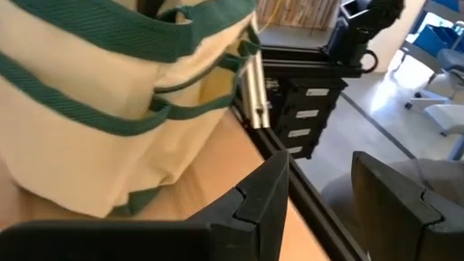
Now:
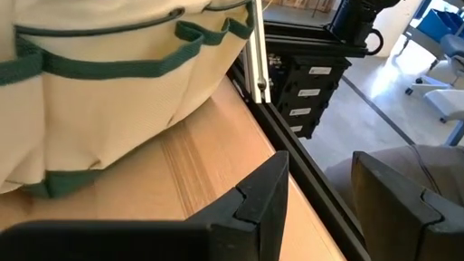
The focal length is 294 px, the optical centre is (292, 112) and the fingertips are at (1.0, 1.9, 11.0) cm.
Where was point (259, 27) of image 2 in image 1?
[256, 54]
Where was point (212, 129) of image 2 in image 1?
[211, 157]
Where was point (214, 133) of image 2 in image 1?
[214, 161]
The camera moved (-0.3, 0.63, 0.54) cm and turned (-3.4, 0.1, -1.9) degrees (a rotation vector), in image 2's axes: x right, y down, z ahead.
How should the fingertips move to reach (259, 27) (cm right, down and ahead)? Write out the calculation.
Same point in image 1: (256, 54)
Lens distortion: small
With the camera's turn undone = (256, 54) rotated by (3.4, -0.1, 1.9) degrees = (257, 34)
Parallax in y = 34 - 27 = 7 px, too small to triangulate
Estimated depth ~ 31.1 cm
Right of the camera = (x - centre x) * depth / focal length = (259 - 292) * 31.1 / 294 = -3.5 cm
Down from the camera = (y - centre y) * depth / focal length = (27 - 112) * 31.1 / 294 = -9.0 cm
Offset = (right, down, depth) - fingertips = (-3.5, -9.0, 31.1) - (1.0, 1.9, 11.0) = (-4.5, -10.9, 20.1) cm
If I closed now, would that point be between the fingertips? no
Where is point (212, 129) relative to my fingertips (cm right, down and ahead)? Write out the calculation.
Same point in image 1: (211, 157)
Lens distortion: small
With the camera's turn undone = (211, 157) rotated by (3.4, -0.1, 1.9) degrees = (210, 137)
Parallax in y = 137 - 129 = 8 px, too small to triangulate
Estimated depth ~ 26.5 cm
Right of the camera = (x - centre x) * depth / focal length = (212 - 292) * 26.5 / 294 = -7.2 cm
Down from the camera = (y - centre y) * depth / focal length = (129 - 112) * 26.5 / 294 = 1.5 cm
Offset = (right, down, depth) - fingertips = (-7.2, 1.5, 26.5) - (1.0, 1.9, 11.0) = (-8.2, -0.4, 15.5) cm
If I closed now, would that point be between the fingertips? no
